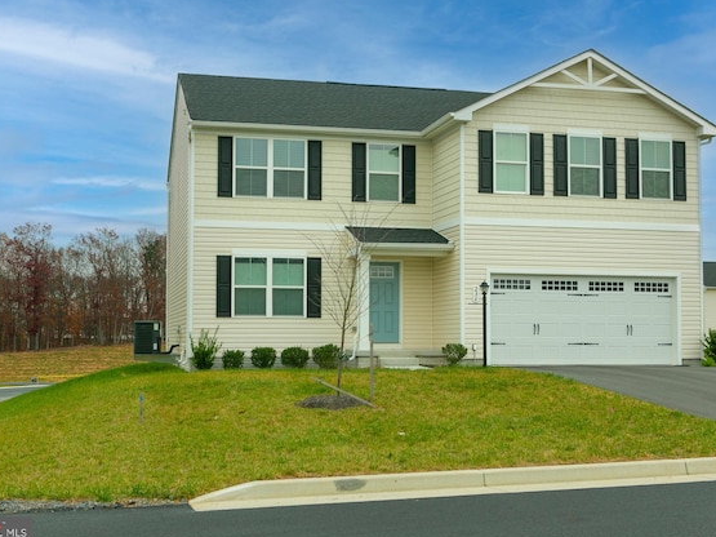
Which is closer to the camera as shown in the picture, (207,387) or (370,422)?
(370,422)

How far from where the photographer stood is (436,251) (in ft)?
71.0

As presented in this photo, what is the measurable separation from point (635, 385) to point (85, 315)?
45.7 m

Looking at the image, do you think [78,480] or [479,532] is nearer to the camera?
[479,532]

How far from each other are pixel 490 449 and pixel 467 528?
360 centimetres

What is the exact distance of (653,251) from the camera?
2217cm

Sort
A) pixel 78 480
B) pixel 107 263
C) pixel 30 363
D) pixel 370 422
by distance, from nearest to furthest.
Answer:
pixel 78 480, pixel 370 422, pixel 30 363, pixel 107 263

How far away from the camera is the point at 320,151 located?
22473mm

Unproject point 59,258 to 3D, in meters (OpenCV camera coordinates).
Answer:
(-19.63, -0.64, 57.08)

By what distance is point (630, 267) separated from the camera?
22.0 meters

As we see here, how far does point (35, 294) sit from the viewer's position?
54.3 meters

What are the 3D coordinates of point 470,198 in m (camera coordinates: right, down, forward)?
(2.74, -1.72, 21.18)

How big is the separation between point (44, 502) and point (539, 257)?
14.8 meters

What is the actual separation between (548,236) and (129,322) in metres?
40.3

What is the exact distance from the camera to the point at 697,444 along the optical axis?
11.9 m

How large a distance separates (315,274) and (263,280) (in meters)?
1.31

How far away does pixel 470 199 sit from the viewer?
21.2 metres

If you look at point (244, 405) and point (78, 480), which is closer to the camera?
point (78, 480)

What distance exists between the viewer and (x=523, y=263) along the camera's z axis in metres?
21.4

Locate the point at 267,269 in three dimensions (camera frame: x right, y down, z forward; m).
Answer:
(-2.26, 0.02, 21.73)

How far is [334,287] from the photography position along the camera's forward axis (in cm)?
2208

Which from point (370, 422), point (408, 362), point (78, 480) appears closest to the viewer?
point (78, 480)

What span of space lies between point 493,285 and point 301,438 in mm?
10385
